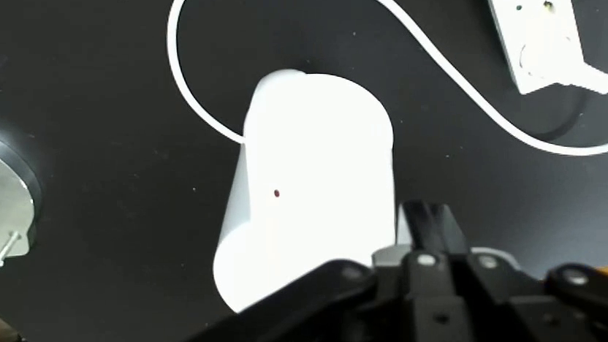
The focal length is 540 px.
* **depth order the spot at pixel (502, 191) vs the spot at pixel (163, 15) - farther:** the spot at pixel (502, 191)
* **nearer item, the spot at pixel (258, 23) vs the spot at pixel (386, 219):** the spot at pixel (386, 219)
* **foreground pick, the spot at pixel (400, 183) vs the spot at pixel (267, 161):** the spot at pixel (267, 161)
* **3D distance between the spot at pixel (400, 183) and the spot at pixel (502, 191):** 10.2 centimetres
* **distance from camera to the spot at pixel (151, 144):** 51.7 centimetres
